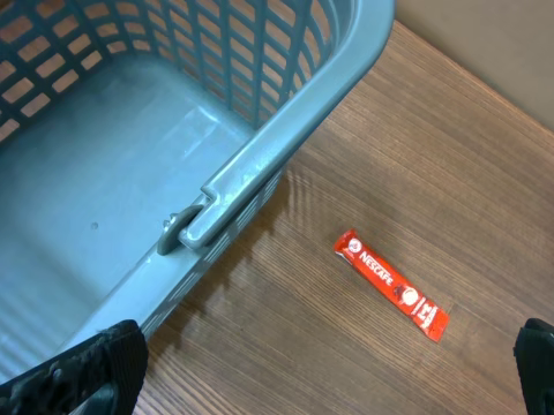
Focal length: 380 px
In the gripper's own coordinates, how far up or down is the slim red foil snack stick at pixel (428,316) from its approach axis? You'd move 21.9cm down.
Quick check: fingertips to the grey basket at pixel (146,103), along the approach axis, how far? The grey basket at pixel (146,103): 34.2cm.
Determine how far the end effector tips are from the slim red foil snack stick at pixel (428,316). It measures 35.0cm.
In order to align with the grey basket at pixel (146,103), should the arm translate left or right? Confirmed: left.
